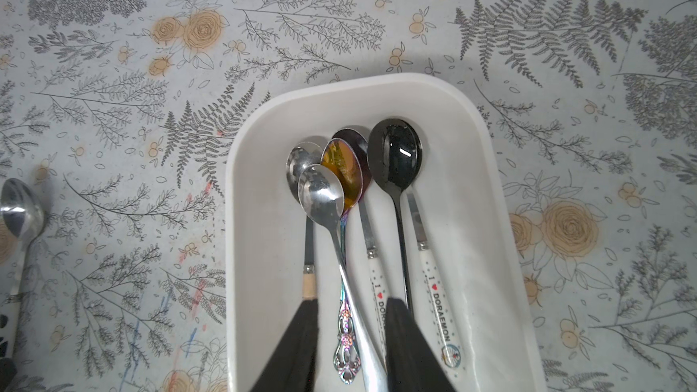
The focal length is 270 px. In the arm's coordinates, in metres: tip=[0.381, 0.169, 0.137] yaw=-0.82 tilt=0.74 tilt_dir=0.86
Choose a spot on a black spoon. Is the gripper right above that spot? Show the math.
Black spoon: pixel (393, 140)
Where the gripper would land: (367, 275)
Gap right in the image ≈ 0.021 m
Gap up in the image ≈ 0.093 m
Image right, in the arm's axes = (cos(yaw), sin(yaw)) = (cos(-0.82), sin(-0.82)) = (0.682, -0.731)
Image up, in the arm's axes = (-sin(yaw), cos(yaw)) = (0.731, 0.682)
Move = gap right × image right + gap up × image up = 0.021 × (0.682, -0.731) + 0.093 × (0.731, 0.682) = (0.082, 0.048) m
New position = tip + move = (0.381, 0.169) + (0.082, 0.048) = (0.463, 0.217) m
Length of the move = √(0.082² + 0.048²) = 0.095 m
Lined up (within 0.02 m)? 0.095 ≥ 0.02, so no
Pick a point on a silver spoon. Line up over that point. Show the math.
Silver spoon: pixel (321, 192)
Where the gripper would land: (367, 275)
Gap right in the image ≈ -0.035 m
Gap up in the image ≈ 0.057 m
Image right, in the arm's axes = (cos(yaw), sin(yaw)) = (cos(-0.82), sin(-0.82)) = (0.682, -0.731)
Image up, in the arm's axes = (-sin(yaw), cos(yaw)) = (0.731, 0.682)
Move = gap right × image right + gap up × image up = -0.035 × (0.682, -0.731) + 0.057 × (0.731, 0.682) = (0.018, 0.064) m
New position = tip + move = (0.381, 0.169) + (0.018, 0.064) = (0.399, 0.233) m
Length of the move = √(0.018² + 0.064²) = 0.066 m
Already lined up (within 0.02 m)? 0.066 ≥ 0.02, so no
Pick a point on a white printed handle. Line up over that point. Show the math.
White printed handle: pixel (451, 356)
Where the gripper would land: (367, 275)
Gap right in the image ≈ 0.057 m
Gap up in the image ≈ -0.048 m
Image right, in the arm's axes = (cos(yaw), sin(yaw)) = (cos(-0.82), sin(-0.82)) = (0.682, -0.731)
Image up, in the arm's axes = (-sin(yaw), cos(yaw)) = (0.731, 0.682)
Move = gap right × image right + gap up × image up = 0.057 × (0.682, -0.731) + (-0.048) × (0.731, 0.682) = (0.004, -0.074) m
New position = tip + move = (0.381, 0.169) + (0.004, -0.074) = (0.385, 0.095) m
Length of the move = √(0.004² + (-0.074)²) = 0.074 m
Already lined up (within 0.02 m)? 0.074 ≥ 0.02, so no
